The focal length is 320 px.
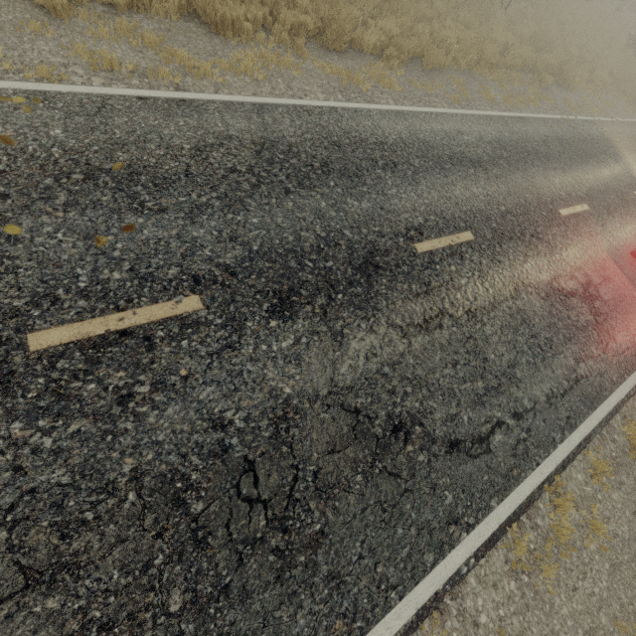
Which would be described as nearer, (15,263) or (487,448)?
(15,263)

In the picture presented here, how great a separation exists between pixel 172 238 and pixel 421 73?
30.2 ft

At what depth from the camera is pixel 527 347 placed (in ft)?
17.0

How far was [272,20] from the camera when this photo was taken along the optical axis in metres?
7.35

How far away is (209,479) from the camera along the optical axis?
113 inches

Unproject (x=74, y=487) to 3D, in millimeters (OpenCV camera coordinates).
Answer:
(-1939, 1347, 2527)

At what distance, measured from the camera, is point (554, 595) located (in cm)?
381

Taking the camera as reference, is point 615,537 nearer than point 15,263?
No

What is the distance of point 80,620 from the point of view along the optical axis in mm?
2266

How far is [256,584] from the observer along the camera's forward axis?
8.89ft

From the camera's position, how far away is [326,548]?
9.87 ft

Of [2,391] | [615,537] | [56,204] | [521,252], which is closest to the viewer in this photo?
[2,391]

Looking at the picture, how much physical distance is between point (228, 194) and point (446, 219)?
3.90 m

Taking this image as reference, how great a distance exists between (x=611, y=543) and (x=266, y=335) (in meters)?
5.56

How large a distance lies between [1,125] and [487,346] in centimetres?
690

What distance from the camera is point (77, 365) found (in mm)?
2873

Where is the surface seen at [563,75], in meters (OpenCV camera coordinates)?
(10.28, -10.15, 13.29)

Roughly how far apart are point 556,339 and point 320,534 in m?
5.14

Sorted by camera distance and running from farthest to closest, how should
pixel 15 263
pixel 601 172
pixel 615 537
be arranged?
pixel 601 172
pixel 615 537
pixel 15 263

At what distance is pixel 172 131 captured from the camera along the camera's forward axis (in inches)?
179

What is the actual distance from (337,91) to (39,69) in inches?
205

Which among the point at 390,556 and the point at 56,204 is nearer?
the point at 390,556

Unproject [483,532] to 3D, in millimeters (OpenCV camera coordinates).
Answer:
(1911, 2473, 3672)
